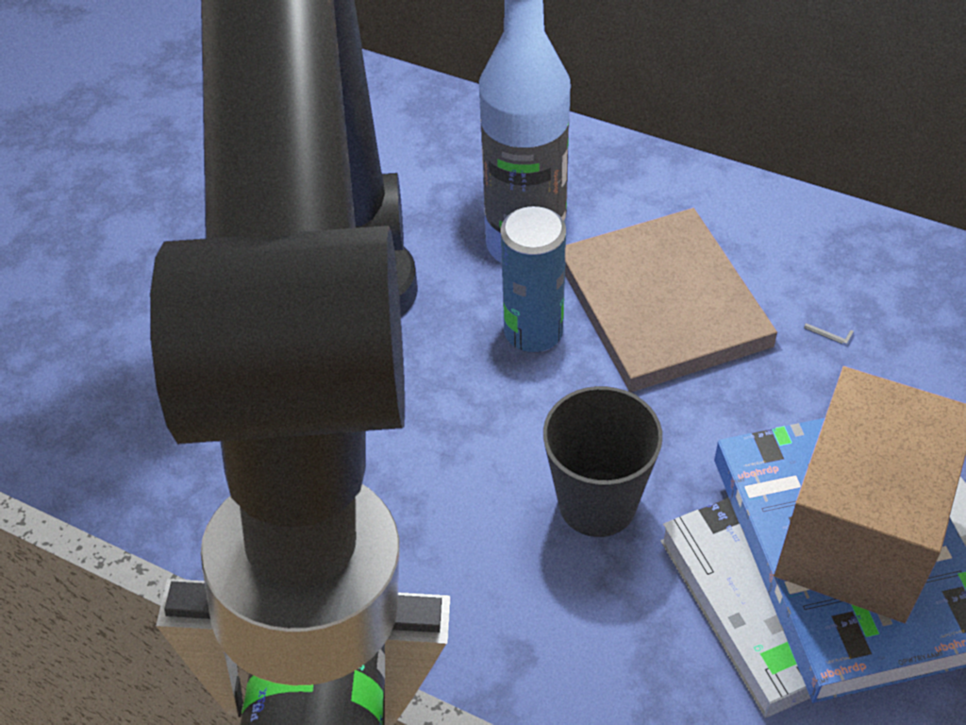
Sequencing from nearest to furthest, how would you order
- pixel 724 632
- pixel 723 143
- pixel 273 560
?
1. pixel 273 560
2. pixel 724 632
3. pixel 723 143

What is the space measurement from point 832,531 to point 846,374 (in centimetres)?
12.1

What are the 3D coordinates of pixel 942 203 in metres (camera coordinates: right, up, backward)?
(0.572, 0.198, -1.572)

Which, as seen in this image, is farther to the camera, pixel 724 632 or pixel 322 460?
pixel 724 632

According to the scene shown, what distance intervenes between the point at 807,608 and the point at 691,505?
14.7cm

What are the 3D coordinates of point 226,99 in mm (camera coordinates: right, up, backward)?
(-88, 91, -436)

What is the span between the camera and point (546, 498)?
101.8 centimetres

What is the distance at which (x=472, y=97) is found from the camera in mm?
1328

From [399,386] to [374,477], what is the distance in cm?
64.2

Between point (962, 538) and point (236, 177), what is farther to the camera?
point (962, 538)

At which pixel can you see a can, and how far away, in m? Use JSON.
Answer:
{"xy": [533, 278], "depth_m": 1.031}

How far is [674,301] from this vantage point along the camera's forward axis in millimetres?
1115

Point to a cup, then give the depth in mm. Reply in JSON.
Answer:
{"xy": [601, 451], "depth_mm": 1011}

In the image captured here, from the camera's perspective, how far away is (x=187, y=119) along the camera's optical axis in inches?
52.02

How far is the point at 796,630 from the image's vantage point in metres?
0.881

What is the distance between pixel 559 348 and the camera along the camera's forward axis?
3.654ft

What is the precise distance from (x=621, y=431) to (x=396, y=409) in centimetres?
61.5

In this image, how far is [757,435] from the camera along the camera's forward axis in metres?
0.983

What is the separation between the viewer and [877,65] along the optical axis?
4.829ft
